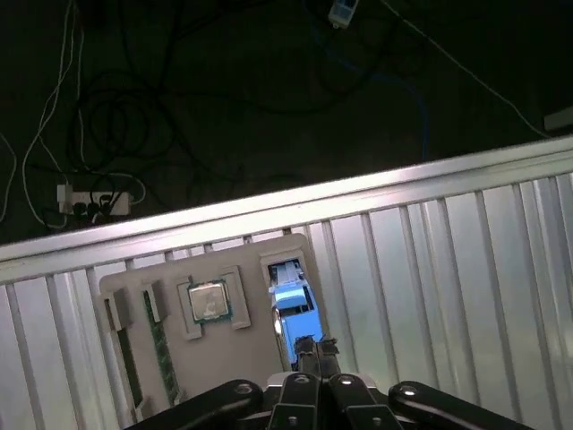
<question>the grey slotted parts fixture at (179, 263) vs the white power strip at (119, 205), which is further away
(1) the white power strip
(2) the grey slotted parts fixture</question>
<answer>1</answer>
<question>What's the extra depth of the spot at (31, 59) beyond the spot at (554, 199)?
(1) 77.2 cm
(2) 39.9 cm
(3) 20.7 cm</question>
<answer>1</answer>
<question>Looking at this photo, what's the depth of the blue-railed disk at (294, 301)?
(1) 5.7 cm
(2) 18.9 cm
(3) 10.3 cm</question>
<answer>2</answer>
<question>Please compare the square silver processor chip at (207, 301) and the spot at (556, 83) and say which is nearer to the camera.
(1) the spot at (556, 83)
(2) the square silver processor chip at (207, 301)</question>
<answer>2</answer>
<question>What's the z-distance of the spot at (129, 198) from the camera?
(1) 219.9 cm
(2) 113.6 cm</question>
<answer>2</answer>
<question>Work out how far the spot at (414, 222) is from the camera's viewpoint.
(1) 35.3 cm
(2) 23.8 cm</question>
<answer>1</answer>
